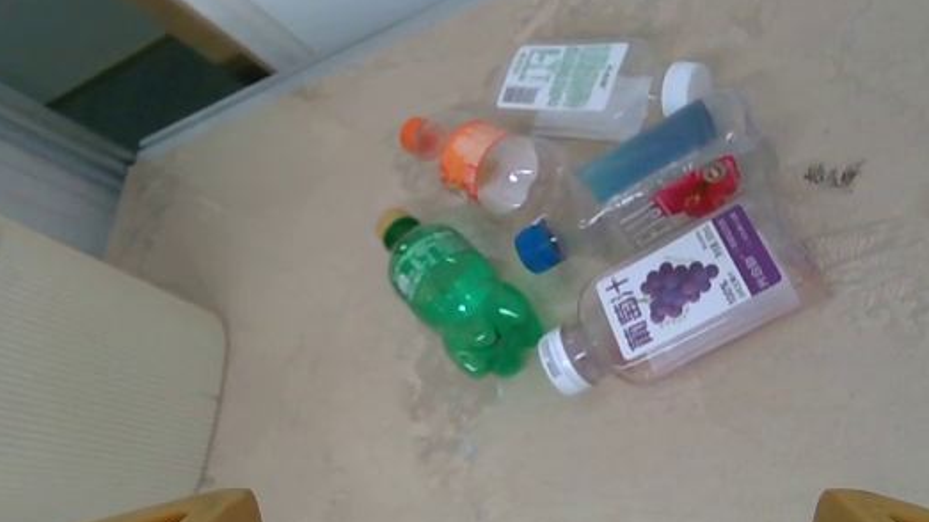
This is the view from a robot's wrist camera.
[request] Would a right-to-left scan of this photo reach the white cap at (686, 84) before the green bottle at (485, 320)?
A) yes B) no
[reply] A
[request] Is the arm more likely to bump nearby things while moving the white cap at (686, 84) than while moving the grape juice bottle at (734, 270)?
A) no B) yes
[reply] A
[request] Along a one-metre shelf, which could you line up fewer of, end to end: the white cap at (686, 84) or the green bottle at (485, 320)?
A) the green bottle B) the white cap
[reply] A
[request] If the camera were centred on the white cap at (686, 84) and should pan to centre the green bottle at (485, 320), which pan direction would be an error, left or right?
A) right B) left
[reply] A
